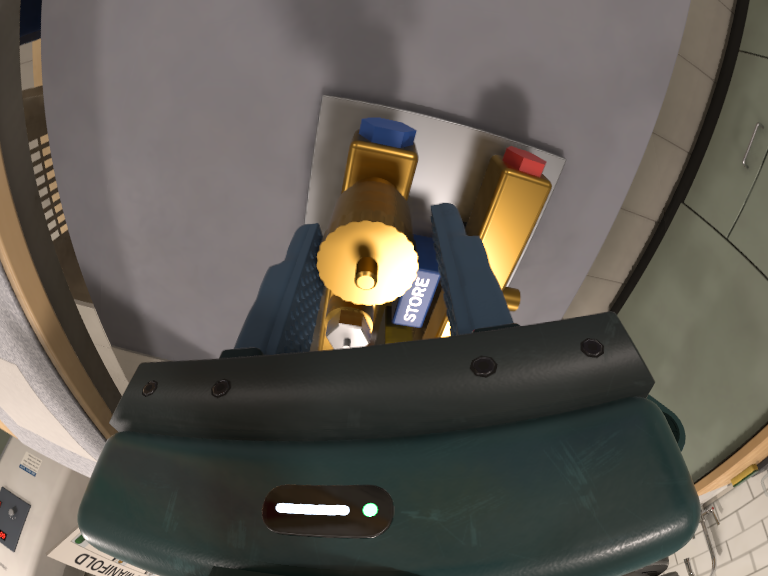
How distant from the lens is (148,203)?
24.8cm

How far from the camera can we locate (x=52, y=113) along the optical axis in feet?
0.617

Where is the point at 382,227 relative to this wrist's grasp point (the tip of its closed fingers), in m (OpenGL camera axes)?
(0.002, -0.002, 0.028)

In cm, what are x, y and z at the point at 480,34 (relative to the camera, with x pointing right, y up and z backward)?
(5.9, 15.5, -17.8)

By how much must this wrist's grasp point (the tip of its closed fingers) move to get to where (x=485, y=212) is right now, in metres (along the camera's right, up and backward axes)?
(0.063, 0.022, -0.054)

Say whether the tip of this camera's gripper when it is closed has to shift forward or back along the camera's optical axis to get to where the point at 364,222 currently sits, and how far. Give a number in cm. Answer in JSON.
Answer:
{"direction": "back", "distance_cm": 2.9}

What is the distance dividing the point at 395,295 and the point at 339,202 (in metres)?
0.046

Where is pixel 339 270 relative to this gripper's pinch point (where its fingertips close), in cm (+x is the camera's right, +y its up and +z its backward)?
(-1.4, -1.6, 1.7)

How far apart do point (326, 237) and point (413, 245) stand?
1.22 inches

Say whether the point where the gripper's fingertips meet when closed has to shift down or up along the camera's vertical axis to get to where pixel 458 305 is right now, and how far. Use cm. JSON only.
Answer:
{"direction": "down", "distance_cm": 2.8}

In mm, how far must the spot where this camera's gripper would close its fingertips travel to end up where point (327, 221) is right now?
112

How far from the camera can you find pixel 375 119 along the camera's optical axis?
0.170 metres

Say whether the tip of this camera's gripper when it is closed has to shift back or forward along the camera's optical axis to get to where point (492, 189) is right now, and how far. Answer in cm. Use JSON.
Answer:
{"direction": "forward", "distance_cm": 4.7}

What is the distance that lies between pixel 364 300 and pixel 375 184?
0.165ft

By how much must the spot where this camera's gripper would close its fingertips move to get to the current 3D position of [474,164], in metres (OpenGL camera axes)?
(0.063, 0.059, -0.074)

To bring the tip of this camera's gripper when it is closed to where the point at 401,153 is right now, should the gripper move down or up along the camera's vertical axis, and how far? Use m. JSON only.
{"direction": "up", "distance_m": 0.040}

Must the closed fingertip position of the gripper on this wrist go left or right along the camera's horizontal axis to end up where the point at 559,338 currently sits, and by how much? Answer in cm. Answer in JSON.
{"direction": "right", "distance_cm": 3.5}

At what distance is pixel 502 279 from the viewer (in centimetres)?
22.9

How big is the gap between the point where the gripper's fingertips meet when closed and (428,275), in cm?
8.2

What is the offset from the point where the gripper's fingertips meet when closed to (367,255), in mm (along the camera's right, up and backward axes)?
(-3, -11, 21)
